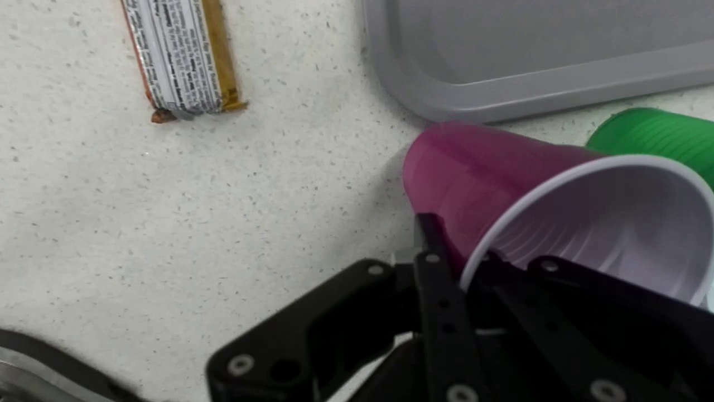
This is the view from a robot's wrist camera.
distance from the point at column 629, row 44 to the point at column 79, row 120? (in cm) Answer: Around 31.8 cm
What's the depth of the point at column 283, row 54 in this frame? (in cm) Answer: Around 22.4 cm
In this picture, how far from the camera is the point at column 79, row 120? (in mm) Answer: Around 230 mm
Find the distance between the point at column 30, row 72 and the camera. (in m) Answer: Around 0.216 m
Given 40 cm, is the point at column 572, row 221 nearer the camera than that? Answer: Yes
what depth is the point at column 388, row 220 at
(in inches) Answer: Around 11.0 in
